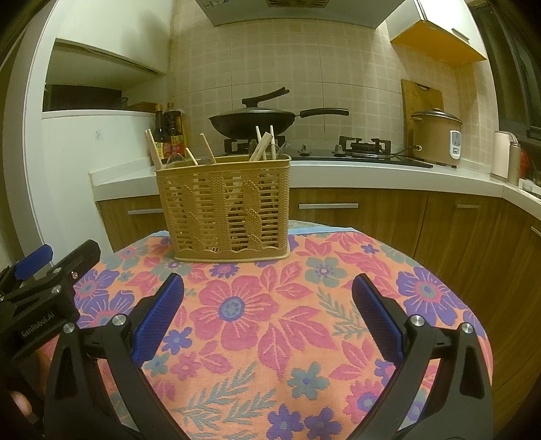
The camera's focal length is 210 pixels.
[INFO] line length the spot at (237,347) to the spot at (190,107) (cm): 110.5
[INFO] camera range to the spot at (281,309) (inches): 8.6
